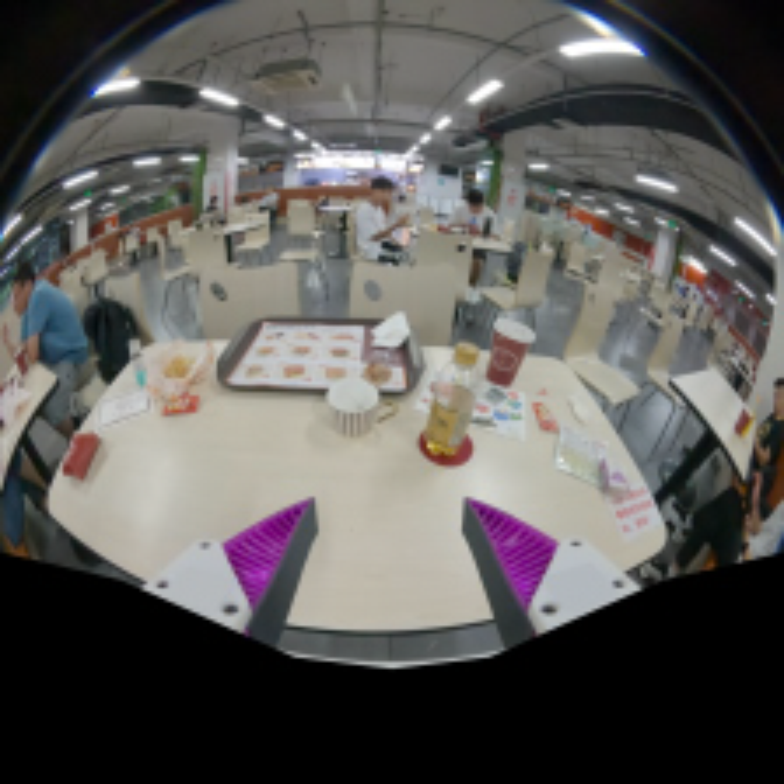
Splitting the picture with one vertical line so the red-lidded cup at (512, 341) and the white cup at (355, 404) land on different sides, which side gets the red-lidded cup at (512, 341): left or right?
Right.
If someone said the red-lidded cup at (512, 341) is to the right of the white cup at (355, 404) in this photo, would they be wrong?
No.
